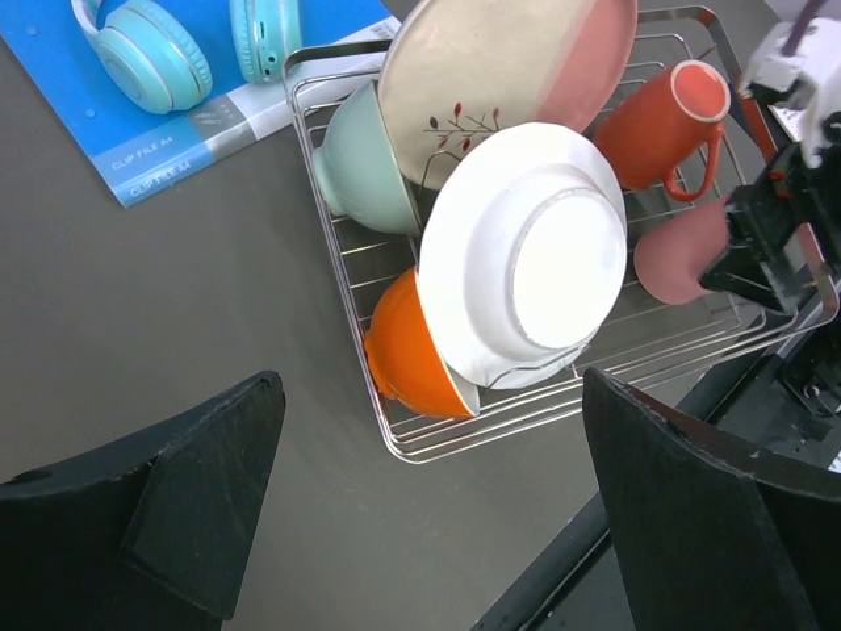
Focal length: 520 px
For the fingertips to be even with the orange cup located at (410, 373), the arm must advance 10.4 cm.
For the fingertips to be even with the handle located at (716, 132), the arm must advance 31.4 cm.
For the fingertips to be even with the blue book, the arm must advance 29.7 cm.
